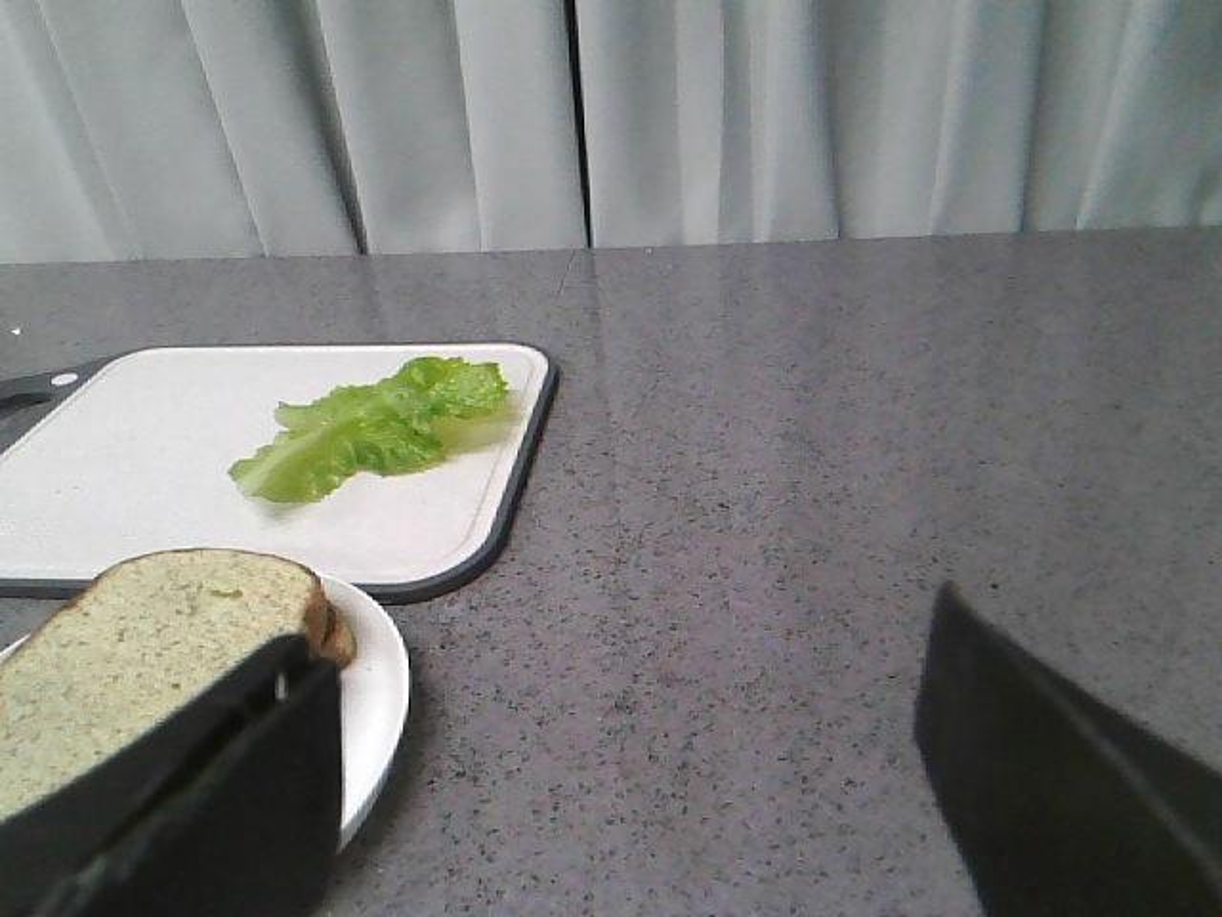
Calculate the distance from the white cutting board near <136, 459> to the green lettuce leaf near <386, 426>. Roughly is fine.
147 mm
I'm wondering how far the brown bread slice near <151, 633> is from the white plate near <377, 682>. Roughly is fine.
85 mm
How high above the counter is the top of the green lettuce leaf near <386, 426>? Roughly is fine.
29 mm
